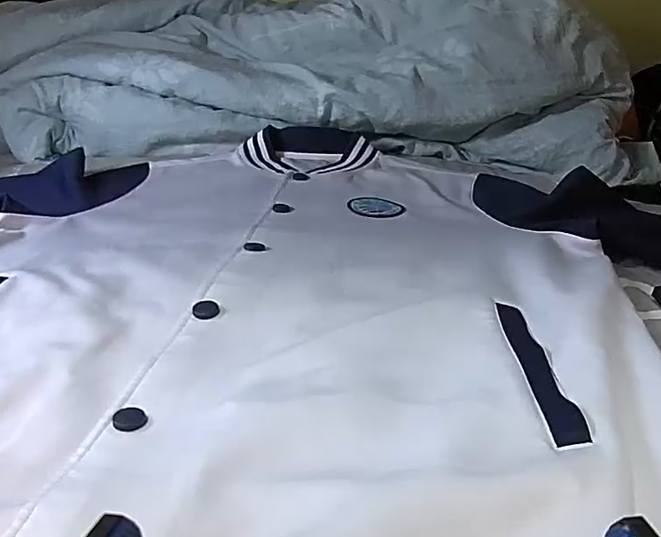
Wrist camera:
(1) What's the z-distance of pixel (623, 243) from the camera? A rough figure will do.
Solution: About 17 in
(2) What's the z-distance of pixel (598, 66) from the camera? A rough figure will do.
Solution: About 28 in
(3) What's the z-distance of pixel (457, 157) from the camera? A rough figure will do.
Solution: About 31 in
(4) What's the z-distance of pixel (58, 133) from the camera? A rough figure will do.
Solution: About 31 in
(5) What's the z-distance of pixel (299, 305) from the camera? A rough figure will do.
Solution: About 14 in
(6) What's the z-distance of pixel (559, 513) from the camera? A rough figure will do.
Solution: About 7 in
